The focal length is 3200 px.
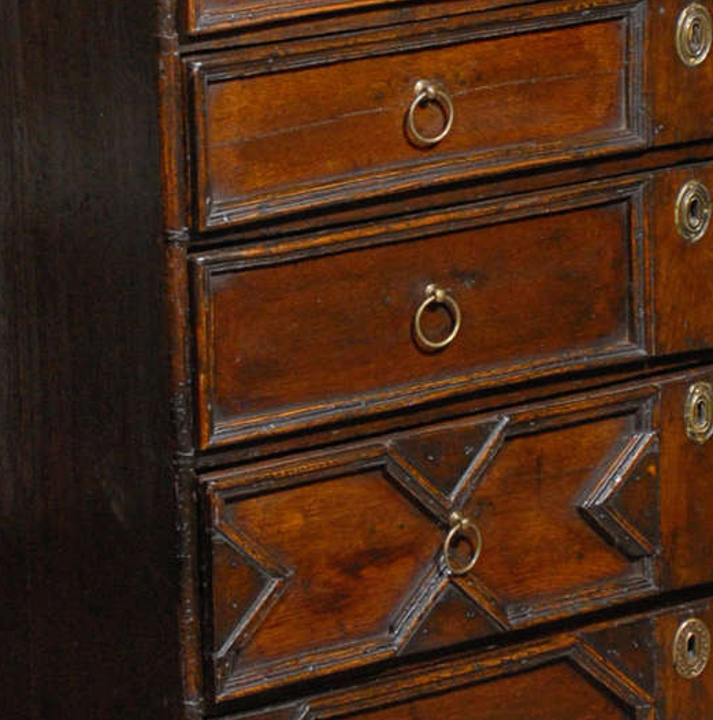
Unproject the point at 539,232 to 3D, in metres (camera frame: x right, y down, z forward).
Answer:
(0.15, -0.10, 2.57)

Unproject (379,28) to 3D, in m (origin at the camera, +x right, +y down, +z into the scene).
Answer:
(0.02, -0.25, 2.45)

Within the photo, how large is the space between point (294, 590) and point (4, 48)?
491 mm

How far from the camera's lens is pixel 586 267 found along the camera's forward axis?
8.54ft

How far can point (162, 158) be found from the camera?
2389mm

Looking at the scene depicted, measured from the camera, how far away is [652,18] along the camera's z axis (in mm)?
2577

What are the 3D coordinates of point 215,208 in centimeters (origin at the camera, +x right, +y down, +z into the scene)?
(-11, -11, 240)

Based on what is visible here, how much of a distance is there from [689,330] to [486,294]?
206 millimetres

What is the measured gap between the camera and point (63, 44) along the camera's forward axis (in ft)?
8.17

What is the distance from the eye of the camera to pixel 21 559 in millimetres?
2700

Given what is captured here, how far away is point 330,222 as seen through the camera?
2.47m

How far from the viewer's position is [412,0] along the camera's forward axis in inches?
96.7

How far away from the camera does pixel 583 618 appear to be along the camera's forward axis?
267 centimetres

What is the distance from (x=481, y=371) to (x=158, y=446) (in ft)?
0.91

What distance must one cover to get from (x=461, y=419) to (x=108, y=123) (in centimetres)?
37

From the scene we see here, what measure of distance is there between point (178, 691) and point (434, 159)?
461mm

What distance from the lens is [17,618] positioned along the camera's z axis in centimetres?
272

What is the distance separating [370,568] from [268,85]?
1.32 feet
